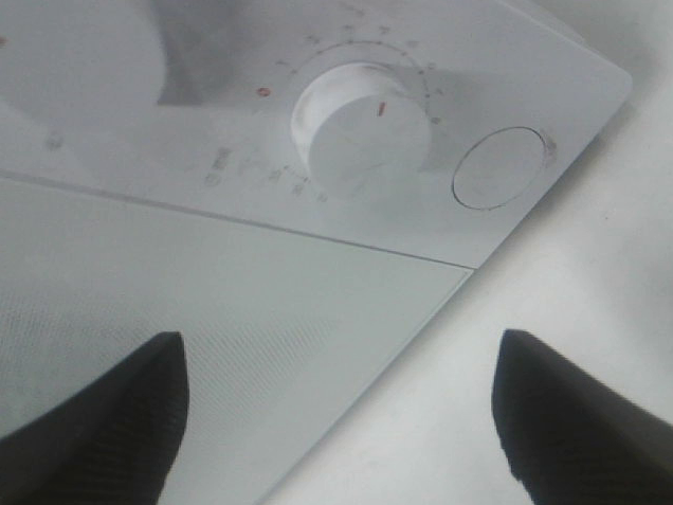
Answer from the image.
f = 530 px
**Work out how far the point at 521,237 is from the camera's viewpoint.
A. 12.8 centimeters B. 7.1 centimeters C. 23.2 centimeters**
C

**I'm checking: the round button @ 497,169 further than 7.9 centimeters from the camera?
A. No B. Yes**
B

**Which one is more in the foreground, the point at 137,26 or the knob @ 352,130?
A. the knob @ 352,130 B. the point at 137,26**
B

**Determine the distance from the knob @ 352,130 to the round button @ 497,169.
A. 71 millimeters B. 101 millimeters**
A

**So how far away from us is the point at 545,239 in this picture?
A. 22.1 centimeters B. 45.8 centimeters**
A

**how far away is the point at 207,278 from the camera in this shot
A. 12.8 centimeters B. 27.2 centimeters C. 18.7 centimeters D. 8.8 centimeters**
C

